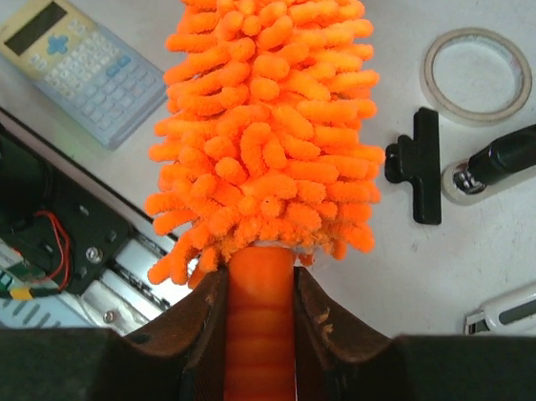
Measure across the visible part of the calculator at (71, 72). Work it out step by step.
True span: about 8.0 cm
Opposite edges: (50, 97), (109, 30)
Apparent span = sqrt((109 - 50)^2 + (97 - 30)^2) = 89 px
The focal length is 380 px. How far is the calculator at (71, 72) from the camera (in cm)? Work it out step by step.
Distance = focal length * true span / apparent span = 380 * 8.0 / 89 = 34.2 cm
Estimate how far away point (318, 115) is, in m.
0.14
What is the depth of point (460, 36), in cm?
33.6
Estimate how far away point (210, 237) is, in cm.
12.7
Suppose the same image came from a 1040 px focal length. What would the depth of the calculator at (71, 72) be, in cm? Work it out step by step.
Distance = focal length * true span / apparent span = 1040 * 8.0 / 89 = 93.5 cm
